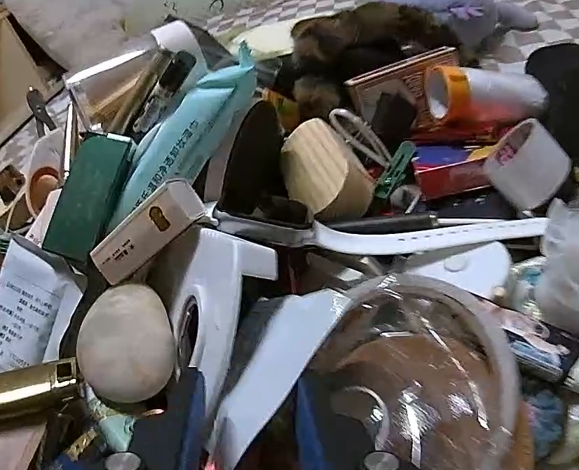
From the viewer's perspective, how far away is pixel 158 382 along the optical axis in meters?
0.158

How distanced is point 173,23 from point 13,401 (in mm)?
223

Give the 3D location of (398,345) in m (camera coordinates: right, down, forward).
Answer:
(0.035, 0.035, 0.132)

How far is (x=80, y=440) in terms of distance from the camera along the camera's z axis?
0.477 feet

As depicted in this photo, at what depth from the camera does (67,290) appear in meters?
0.191

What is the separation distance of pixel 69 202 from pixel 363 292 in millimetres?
145

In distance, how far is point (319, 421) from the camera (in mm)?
92

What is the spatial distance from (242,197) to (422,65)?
17.1 cm

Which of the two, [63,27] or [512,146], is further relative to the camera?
[63,27]

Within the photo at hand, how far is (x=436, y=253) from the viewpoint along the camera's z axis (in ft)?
0.633

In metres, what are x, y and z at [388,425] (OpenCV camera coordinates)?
(0.029, 0.054, 0.113)

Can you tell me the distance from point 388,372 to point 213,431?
0.059 metres

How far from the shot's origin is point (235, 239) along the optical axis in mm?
144

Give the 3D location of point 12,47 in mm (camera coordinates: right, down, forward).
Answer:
(-677, -493, 851)

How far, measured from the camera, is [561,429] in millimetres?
123

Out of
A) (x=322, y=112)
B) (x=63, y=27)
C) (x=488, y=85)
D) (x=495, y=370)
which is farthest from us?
(x=63, y=27)

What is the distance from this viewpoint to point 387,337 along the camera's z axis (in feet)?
0.447

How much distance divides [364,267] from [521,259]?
81 mm

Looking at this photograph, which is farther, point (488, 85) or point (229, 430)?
point (488, 85)

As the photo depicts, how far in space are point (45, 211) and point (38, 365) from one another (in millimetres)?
85

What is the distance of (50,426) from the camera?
15.6cm

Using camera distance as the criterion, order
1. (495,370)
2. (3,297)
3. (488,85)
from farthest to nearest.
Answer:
1. (488,85)
2. (3,297)
3. (495,370)
